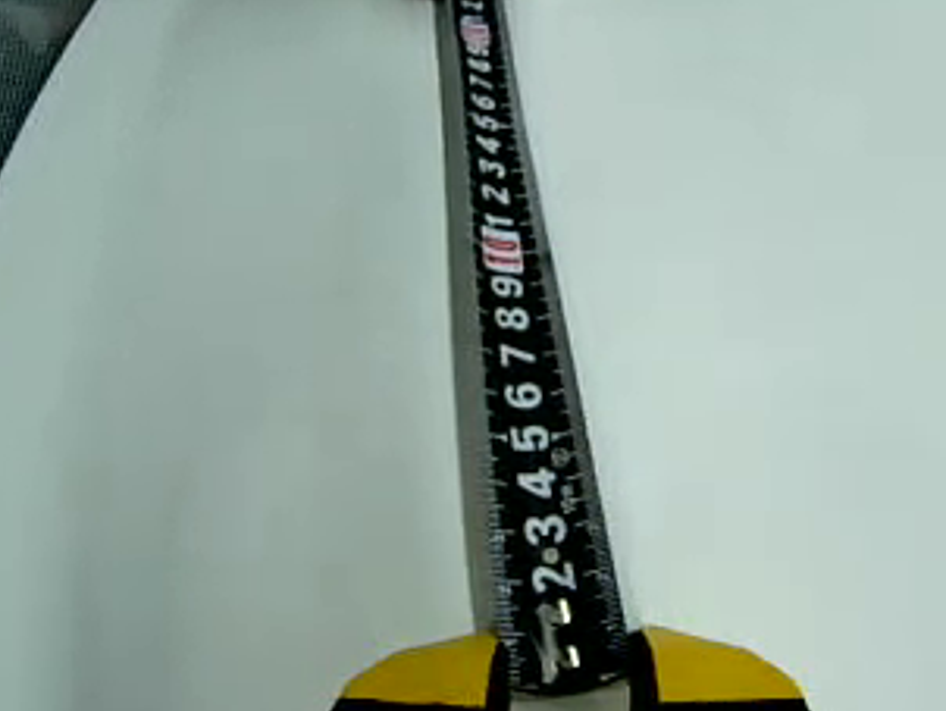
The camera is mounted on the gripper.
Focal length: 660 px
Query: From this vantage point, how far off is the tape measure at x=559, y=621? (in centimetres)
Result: 11.4 centimetres.
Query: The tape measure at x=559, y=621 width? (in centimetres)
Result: 2.6 centimetres.
